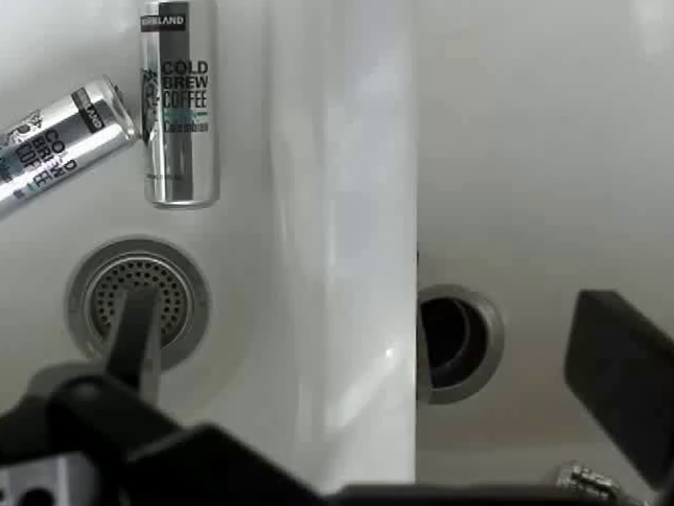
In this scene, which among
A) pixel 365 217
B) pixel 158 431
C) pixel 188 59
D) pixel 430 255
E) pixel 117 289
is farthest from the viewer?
pixel 430 255

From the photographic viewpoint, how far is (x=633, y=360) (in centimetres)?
14.7

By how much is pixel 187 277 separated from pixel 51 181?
5.50 inches

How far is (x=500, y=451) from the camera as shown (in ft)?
2.491

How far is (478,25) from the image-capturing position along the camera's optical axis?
675 mm

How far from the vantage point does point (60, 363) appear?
0.606 meters

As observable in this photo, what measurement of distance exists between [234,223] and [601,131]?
13.32 inches

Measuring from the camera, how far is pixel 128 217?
59.8 cm

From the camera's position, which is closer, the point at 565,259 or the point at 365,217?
the point at 365,217

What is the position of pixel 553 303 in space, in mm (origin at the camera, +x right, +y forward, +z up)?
(193, 741, -46)

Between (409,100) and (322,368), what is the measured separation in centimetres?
16.3

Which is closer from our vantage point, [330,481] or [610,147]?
[330,481]

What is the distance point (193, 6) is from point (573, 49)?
346mm

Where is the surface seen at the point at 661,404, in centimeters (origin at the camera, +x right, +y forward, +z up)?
(5.3, 13.8, -2.5)

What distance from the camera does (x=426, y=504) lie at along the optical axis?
9.9cm

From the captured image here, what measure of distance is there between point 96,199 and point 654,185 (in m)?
0.494

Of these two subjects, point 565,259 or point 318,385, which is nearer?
point 318,385

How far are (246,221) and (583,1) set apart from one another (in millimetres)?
347

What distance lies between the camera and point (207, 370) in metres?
0.639

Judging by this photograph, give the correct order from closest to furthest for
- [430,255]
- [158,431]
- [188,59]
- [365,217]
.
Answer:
[158,431] → [365,217] → [188,59] → [430,255]

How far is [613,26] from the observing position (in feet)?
2.306

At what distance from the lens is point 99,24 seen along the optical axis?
0.567m

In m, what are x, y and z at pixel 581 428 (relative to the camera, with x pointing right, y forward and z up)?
(0.226, 0.772, -0.165)
